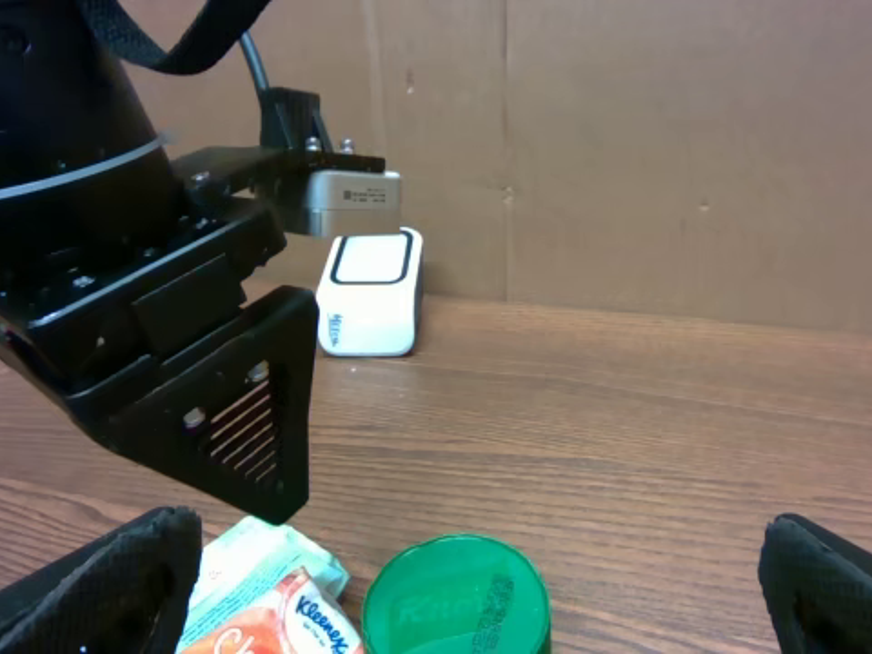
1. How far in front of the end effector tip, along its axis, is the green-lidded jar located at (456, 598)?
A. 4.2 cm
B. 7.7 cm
B
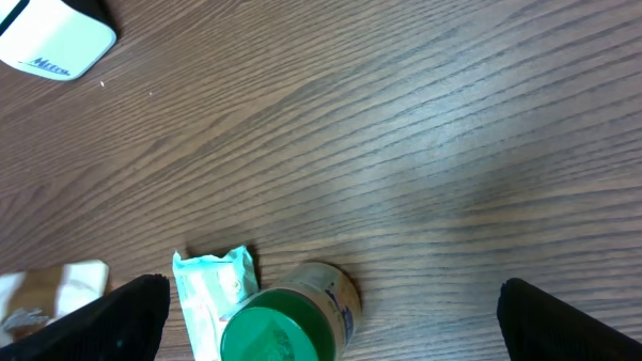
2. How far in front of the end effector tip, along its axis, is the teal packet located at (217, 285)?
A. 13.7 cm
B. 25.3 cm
A
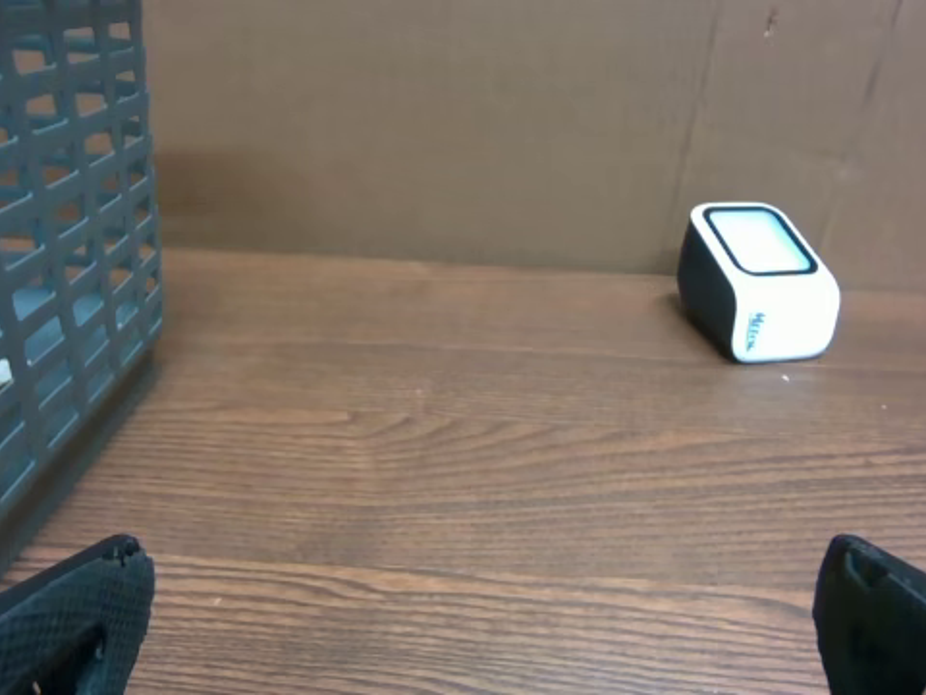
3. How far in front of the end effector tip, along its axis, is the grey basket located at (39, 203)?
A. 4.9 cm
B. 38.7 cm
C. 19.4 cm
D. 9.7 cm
C
